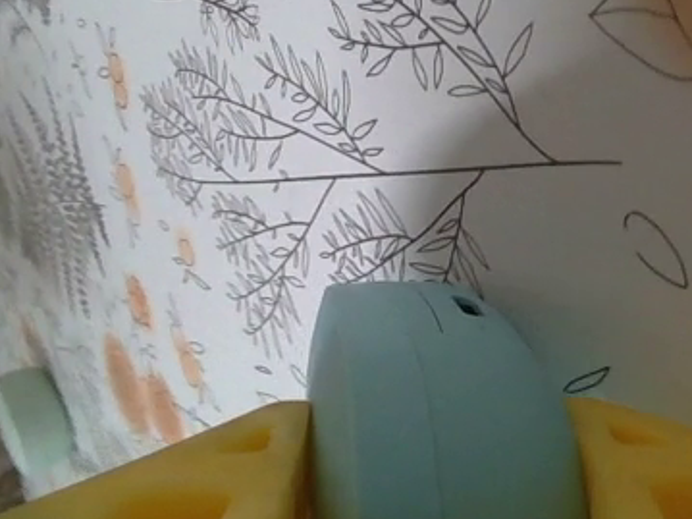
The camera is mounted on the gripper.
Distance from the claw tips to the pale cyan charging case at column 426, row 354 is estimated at 1.6 centimeters.
